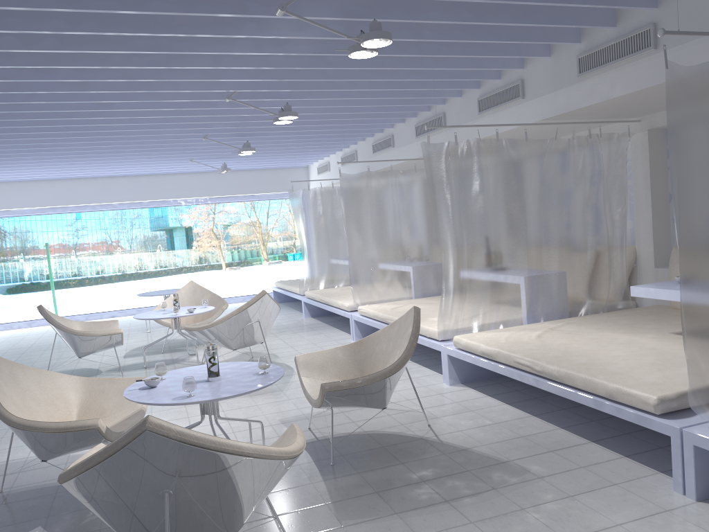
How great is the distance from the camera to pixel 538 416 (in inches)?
151

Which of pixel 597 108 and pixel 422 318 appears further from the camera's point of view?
pixel 422 318

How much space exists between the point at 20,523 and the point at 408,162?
19.1ft

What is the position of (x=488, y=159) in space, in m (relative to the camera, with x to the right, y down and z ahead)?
(1.04, -0.83, 4.79)

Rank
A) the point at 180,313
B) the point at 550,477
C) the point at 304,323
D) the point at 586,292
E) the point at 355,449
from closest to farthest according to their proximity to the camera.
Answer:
the point at 550,477 < the point at 355,449 < the point at 586,292 < the point at 180,313 < the point at 304,323

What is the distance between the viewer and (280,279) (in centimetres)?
1345

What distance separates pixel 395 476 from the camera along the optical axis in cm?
311

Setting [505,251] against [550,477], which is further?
[505,251]

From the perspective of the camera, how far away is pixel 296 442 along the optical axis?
233 cm

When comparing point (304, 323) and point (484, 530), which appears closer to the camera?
point (484, 530)

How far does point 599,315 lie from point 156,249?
32.1 ft

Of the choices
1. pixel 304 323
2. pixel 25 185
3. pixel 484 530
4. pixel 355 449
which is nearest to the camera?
pixel 484 530

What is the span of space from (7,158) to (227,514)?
7.36 meters

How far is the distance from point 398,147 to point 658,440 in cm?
511

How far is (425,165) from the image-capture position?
4635 mm

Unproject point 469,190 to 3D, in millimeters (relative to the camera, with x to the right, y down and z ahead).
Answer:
(892, -582, 4753)

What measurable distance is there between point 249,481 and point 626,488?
5.74ft

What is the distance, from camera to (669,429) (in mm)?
2703

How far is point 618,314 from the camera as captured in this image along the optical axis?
4857 mm

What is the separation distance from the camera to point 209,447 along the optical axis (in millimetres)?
1938

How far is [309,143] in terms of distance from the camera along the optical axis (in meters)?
8.83

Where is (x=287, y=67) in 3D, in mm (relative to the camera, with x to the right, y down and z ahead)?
(-484, -1437, 4448)

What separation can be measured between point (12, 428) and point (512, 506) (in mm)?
2343
